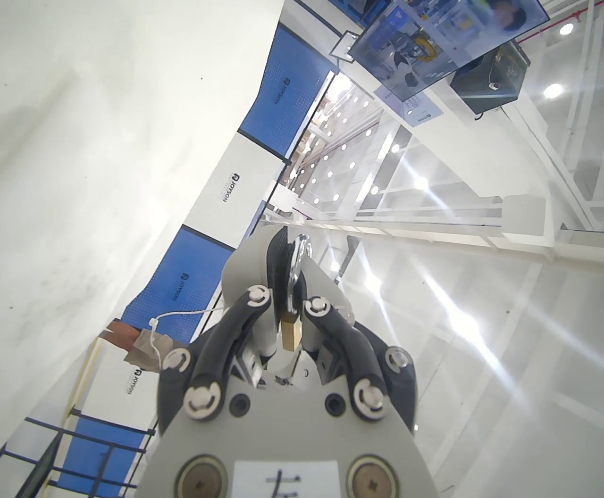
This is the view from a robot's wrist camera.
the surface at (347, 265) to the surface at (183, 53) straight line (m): 8.9
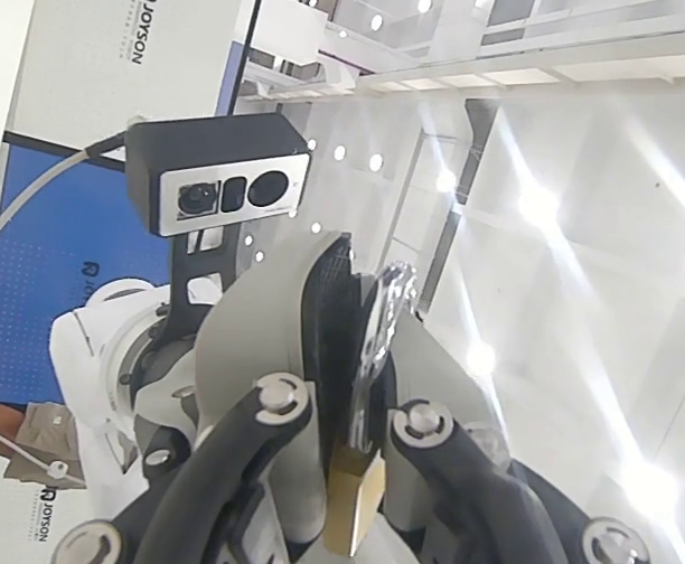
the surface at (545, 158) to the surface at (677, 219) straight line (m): 2.1
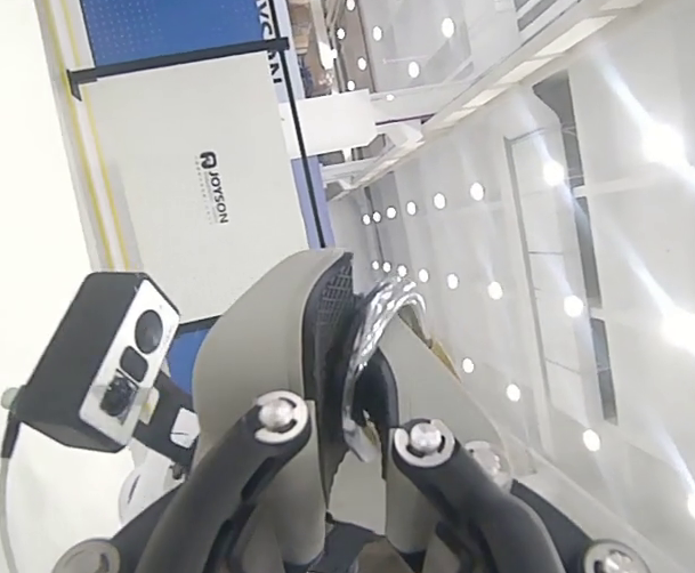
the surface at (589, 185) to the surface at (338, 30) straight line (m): 4.6
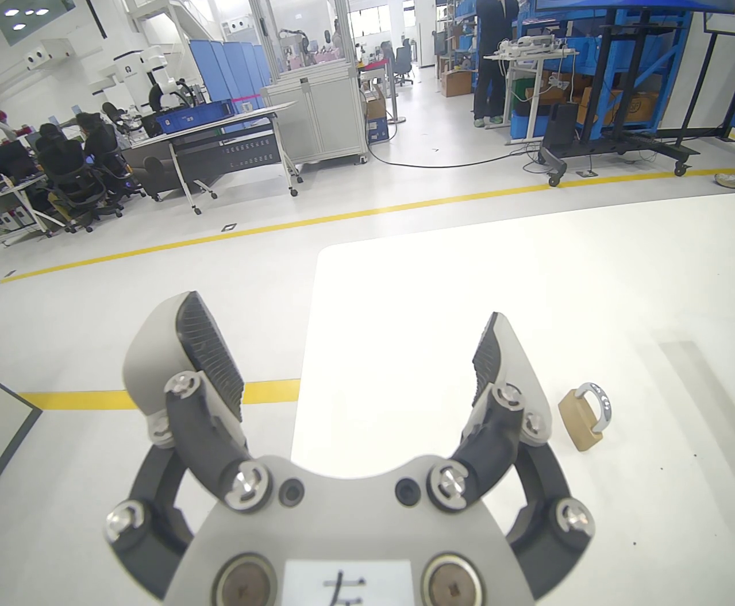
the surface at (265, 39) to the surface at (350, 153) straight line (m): 1.3
